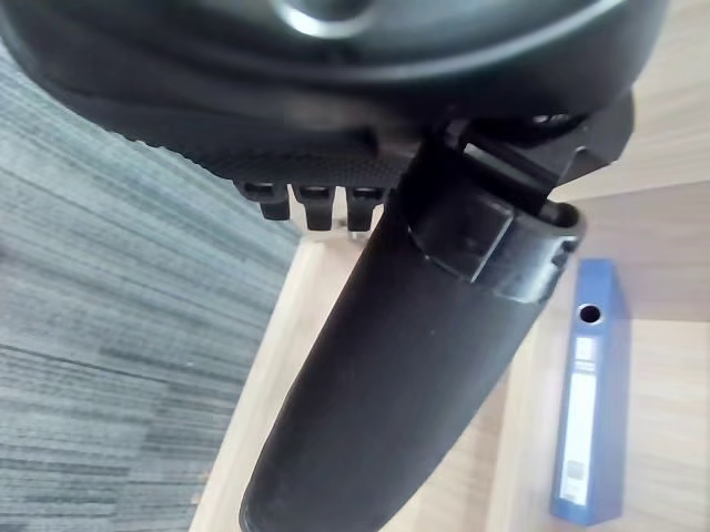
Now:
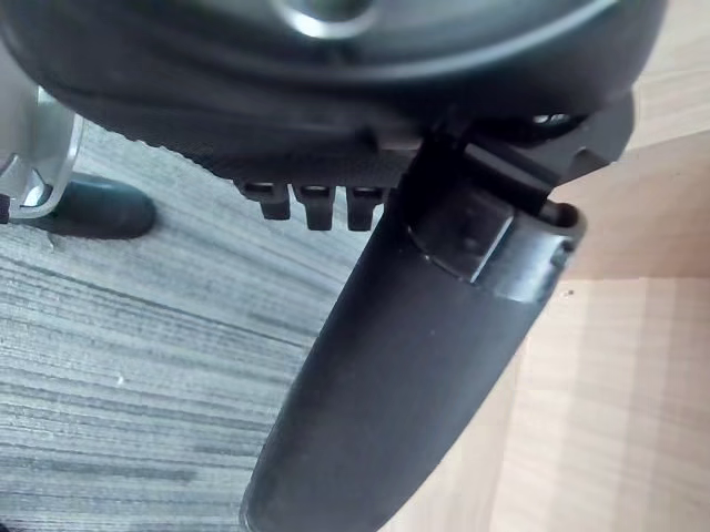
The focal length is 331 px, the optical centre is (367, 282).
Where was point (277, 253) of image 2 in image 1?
[142, 284]
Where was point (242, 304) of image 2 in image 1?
[93, 339]
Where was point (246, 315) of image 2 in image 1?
[98, 351]
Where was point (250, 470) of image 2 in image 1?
[97, 516]
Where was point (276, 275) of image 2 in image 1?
[139, 307]
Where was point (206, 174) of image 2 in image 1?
[59, 199]
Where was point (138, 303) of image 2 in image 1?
out of view
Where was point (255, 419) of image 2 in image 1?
[105, 463]
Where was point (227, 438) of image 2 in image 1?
[69, 485]
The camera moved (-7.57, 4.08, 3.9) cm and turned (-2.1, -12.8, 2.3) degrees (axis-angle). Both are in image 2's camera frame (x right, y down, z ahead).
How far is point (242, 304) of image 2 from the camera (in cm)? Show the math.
In image 1: (93, 339)
Lens distortion: small
Corrected for the turn = (93, 339) rotated by (2.1, 12.8, -2.3) degrees = (203, 328)
Parallax in x = 203 - 242 = -39 px
Pixels from centre = 203 - 367 = -164 px
Depth = (focal length · move right - pixels from centre · move ahead) / parallax = (331 · (-7.57) - (-164) · 3.9) / (-39) = (-2505.67 - (-639.6)) / (-39) = -1866.07 / (-39) = 47.8 cm
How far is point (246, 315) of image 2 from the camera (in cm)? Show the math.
In image 1: (98, 351)
Lens distortion: small
Corrected for the turn = (98, 351) rotated by (2.1, 12.8, -2.3) degrees = (207, 338)
Parallax in x = 207 - 246 = -39 px
Pixels from centre = 207 - 367 = -160 px
Depth = (focal length · move right - pixels from centre · move ahead) / parallax = (331 · (-7.57) - (-160) · 3.9) / (-39) = (-2505.67 - (-624)) / (-39) = -1881.67 / (-39) = 48.2 cm
